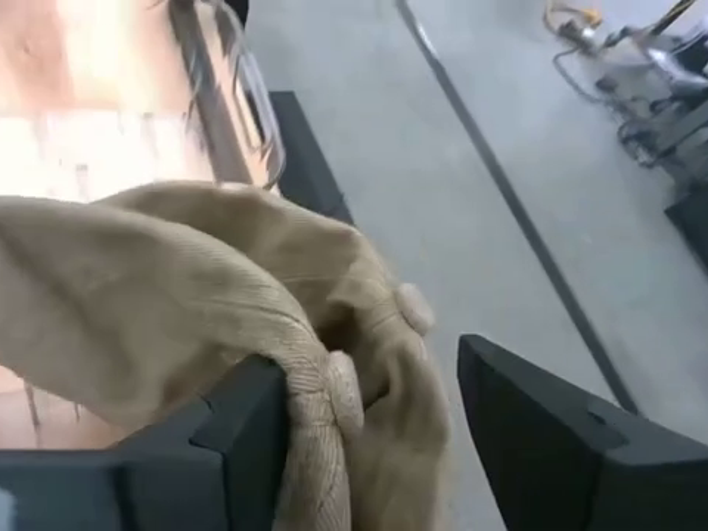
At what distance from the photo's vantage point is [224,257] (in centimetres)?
10.1

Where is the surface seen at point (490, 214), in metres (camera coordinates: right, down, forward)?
(0.507, -0.189, 1.814)

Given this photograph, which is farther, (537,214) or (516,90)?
(516,90)

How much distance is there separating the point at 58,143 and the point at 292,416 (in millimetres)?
349

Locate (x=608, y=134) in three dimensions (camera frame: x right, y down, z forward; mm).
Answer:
(1274, -655, 2452)

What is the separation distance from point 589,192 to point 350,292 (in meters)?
2.301

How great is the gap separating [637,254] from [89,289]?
2332 millimetres

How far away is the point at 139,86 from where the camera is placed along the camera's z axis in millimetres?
396

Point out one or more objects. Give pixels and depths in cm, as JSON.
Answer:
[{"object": "crown", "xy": [329, 387], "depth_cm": 8.9}]

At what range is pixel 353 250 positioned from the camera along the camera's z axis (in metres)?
0.118

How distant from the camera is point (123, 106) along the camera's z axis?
1.248ft

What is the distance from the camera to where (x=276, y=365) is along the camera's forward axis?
0.088 metres

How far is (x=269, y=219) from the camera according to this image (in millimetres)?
123

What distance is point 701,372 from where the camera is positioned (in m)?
1.870

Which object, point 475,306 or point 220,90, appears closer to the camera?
point 220,90

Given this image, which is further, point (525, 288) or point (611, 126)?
point (611, 126)

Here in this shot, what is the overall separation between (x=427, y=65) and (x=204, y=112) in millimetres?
1916

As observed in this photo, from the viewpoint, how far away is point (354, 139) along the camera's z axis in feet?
5.613
